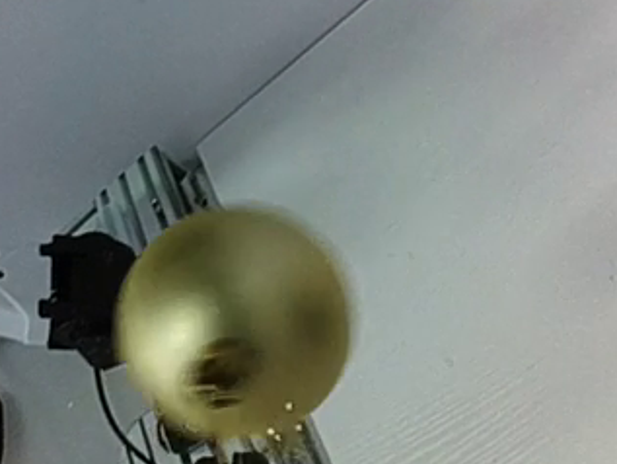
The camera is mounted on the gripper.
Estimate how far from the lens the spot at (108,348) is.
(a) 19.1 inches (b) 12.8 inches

(a)

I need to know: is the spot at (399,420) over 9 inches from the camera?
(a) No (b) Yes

(b)

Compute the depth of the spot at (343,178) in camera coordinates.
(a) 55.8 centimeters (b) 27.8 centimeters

(a)

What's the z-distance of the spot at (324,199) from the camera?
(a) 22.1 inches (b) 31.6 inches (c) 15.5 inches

(a)

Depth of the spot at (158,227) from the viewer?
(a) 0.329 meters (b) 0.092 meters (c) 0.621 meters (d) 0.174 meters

(c)

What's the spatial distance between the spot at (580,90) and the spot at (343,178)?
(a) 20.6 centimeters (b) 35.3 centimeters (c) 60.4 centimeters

(a)

